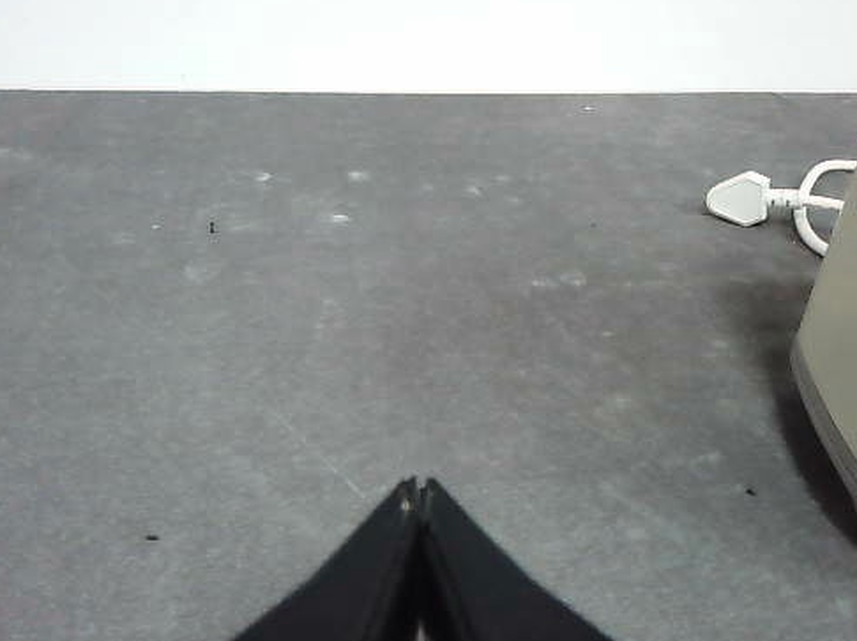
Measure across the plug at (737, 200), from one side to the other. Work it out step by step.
Real span ≈ 3.0 cm
Edges: (737, 175), (737, 223)
Span in the image = 223 − 175 = 48 px
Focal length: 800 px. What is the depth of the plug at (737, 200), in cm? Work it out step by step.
Depth = focal length × real span / span in the image = 800 × 3.0 / 48 = 50.0 cm
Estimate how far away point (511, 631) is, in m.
0.08
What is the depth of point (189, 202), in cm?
50.6
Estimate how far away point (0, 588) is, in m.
0.25
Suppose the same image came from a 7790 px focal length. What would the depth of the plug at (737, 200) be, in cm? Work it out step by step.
Depth = focal length × real span / span in the image = 7790 × 3.0 / 48 = 486.9 cm
